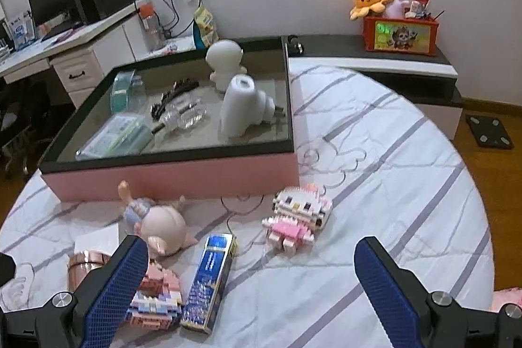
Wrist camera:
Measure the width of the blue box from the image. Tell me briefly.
Approximately 2.4 cm.
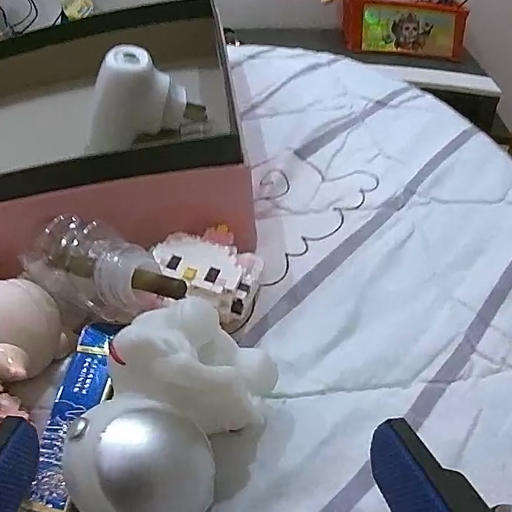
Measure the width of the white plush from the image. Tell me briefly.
Approximately 3.0 cm.
